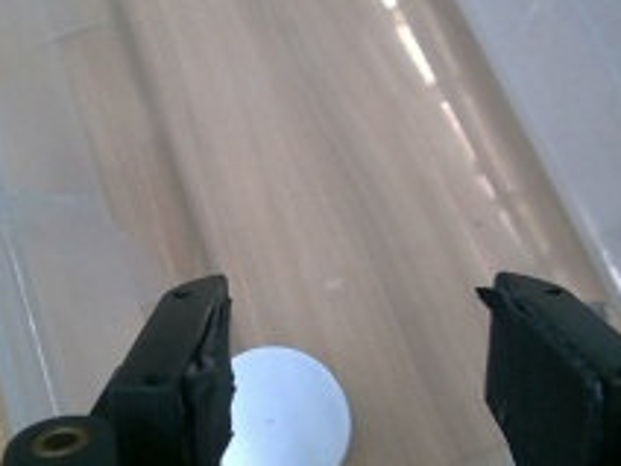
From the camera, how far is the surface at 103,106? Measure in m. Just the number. 0.257
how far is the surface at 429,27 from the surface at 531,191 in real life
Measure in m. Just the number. 0.079
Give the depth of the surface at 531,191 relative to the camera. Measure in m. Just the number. 0.235
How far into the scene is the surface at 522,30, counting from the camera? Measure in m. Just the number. 0.257
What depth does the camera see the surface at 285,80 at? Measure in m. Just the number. 0.256
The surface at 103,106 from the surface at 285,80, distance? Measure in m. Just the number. 0.073
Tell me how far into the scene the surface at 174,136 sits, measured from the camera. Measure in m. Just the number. 0.251
